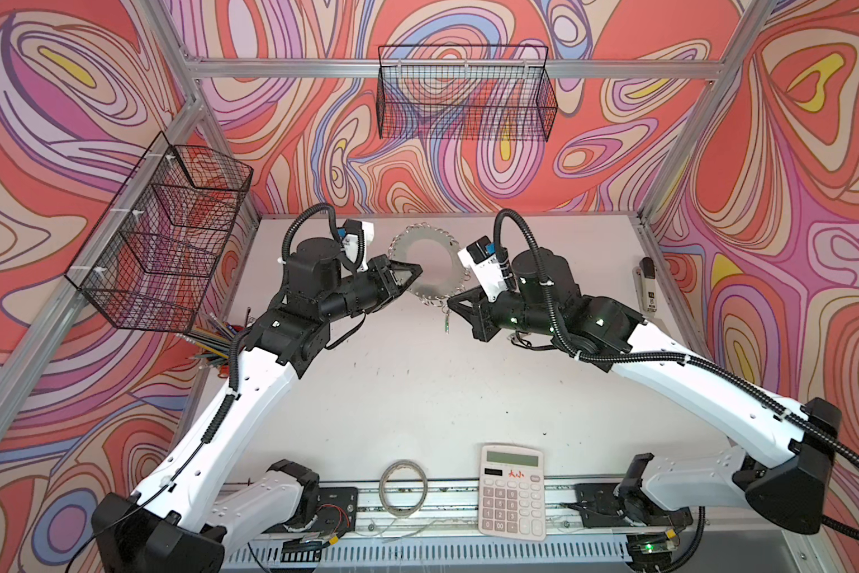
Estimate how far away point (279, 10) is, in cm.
85.6
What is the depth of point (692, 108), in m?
1.030
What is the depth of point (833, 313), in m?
0.684
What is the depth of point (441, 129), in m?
1.084
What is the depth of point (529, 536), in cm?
71.1
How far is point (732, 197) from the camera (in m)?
0.919
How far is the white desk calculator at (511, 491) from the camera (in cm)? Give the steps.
Real size ≈ 12.0 cm
Endpoints: (478, 491), (544, 491)
Apparent size = 544 − 478 = 66 px
Focal length ≈ 410 px
Depth = focal length × real size / apparent size = 410 × 12.0 / 66 = 74.5 cm
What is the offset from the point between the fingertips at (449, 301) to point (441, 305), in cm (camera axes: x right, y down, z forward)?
-1.2, 0.7, 0.1
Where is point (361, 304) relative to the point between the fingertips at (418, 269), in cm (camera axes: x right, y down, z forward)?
-8.0, 4.9, -9.0
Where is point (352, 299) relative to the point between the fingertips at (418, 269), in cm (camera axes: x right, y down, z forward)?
-9.1, 3.9, -10.5
